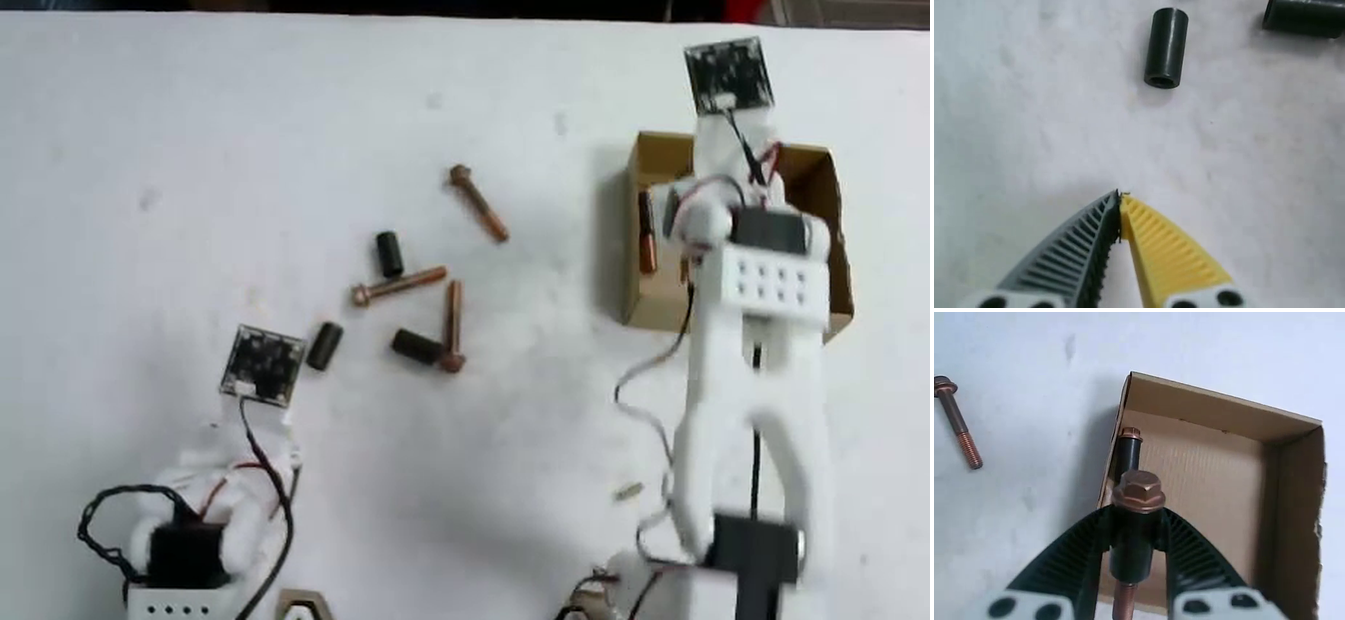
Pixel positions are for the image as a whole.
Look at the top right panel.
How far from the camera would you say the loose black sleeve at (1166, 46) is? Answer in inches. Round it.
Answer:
5 in
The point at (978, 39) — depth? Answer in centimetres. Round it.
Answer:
16 cm
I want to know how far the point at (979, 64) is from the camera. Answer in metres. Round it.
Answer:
0.16 m
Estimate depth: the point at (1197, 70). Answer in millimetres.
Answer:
147 mm
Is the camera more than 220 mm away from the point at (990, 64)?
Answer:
No
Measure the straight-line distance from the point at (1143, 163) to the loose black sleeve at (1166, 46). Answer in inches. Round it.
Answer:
2 in
